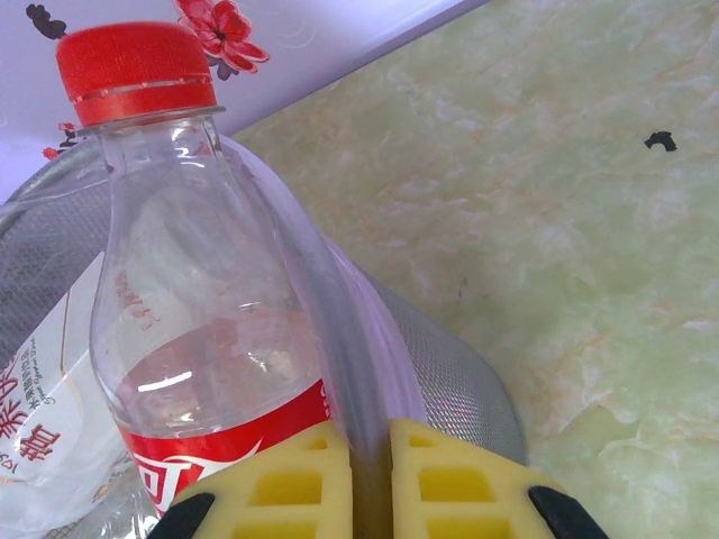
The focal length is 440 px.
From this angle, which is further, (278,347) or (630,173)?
(630,173)

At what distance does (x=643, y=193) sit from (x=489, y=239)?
11.9 cm

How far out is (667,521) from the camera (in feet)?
0.873

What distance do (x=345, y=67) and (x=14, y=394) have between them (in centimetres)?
49.8

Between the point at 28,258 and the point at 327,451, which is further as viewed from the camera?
the point at 28,258

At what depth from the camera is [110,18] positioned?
1.516ft

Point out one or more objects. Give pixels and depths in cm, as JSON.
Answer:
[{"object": "red-capped bottle", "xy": [203, 338], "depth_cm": 9.8}, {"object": "red label", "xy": [230, 450], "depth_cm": 9.6}, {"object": "white label", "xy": [45, 444], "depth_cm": 15.5}]

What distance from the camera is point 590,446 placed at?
29.7 centimetres

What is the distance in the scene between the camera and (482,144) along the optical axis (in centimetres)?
40.8

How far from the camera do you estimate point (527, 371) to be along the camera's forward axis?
33.1cm

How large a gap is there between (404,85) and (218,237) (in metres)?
0.431

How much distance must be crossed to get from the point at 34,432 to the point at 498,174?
0.366m

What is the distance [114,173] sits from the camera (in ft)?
0.320

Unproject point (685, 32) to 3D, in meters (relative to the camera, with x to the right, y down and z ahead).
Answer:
(0.258, -0.191, 0.346)

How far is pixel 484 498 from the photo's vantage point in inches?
2.74

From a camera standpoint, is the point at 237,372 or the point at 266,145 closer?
the point at 237,372

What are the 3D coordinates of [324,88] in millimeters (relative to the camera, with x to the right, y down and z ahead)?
(-48, -226, 541)

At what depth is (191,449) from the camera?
96mm
